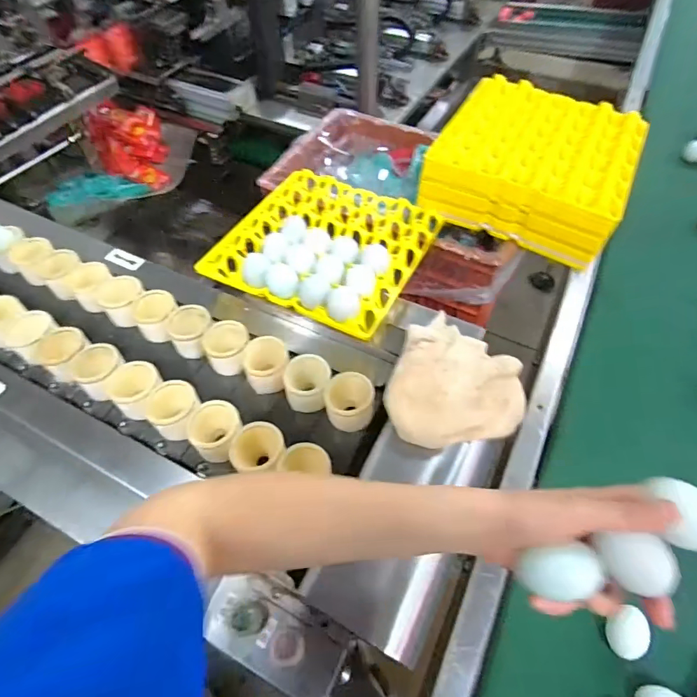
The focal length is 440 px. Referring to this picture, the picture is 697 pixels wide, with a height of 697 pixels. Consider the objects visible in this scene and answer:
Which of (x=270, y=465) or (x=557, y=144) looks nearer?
(x=270, y=465)

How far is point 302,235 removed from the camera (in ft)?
2.213

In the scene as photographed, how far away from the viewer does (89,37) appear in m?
1.310

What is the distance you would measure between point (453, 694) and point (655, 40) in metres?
1.946

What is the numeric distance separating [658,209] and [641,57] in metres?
0.764

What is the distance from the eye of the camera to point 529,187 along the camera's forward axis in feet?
2.129

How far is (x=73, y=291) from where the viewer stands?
66.7 cm

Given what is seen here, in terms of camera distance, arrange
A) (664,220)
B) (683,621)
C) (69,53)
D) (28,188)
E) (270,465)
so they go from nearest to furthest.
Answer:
(270,465) < (683,621) < (664,220) < (69,53) < (28,188)

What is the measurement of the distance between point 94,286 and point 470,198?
1.939 ft

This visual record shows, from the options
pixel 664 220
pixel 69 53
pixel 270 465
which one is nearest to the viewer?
pixel 270 465

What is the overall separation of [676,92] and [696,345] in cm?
91.9

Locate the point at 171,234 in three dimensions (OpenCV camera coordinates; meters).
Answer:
(-0.874, -0.563, 2.185)

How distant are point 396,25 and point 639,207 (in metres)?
1.210

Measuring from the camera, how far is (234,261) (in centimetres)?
68.5

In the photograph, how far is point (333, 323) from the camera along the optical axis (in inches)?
23.51

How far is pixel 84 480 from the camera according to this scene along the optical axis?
796 mm

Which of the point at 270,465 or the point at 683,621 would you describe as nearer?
the point at 270,465

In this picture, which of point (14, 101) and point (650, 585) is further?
point (14, 101)

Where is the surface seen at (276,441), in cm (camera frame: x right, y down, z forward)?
(-8.4, 10.7, 51.3)

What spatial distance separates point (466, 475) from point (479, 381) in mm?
104

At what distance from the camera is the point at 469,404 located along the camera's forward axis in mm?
476

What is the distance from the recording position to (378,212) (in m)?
0.746

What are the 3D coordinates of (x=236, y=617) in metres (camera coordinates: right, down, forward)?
(-0.113, 0.273, 0.450)
